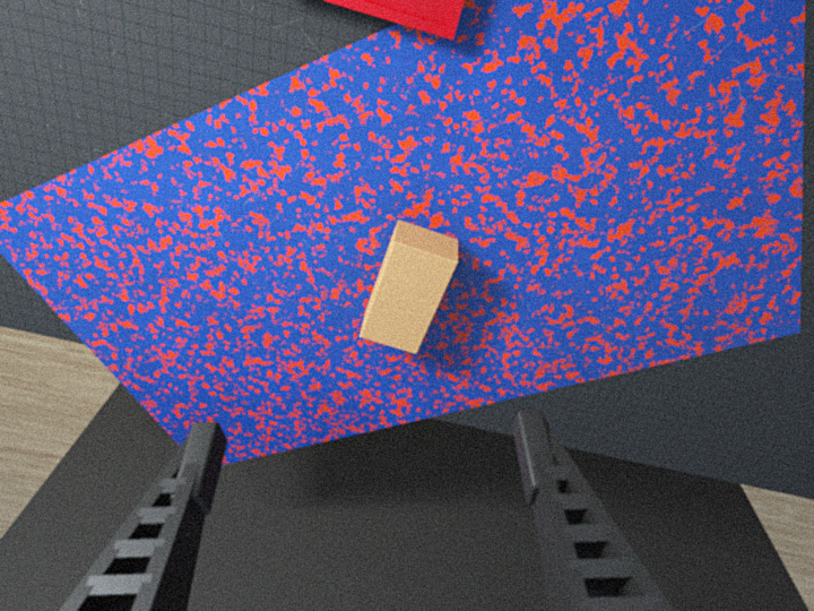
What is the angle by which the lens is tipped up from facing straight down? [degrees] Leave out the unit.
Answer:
35
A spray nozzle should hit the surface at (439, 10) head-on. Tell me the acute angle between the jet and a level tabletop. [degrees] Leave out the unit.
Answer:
90
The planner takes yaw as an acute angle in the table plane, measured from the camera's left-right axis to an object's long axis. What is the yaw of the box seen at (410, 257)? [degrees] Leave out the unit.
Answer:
72
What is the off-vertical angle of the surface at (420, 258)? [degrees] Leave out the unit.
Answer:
89
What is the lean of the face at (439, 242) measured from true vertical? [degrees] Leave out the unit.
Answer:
0
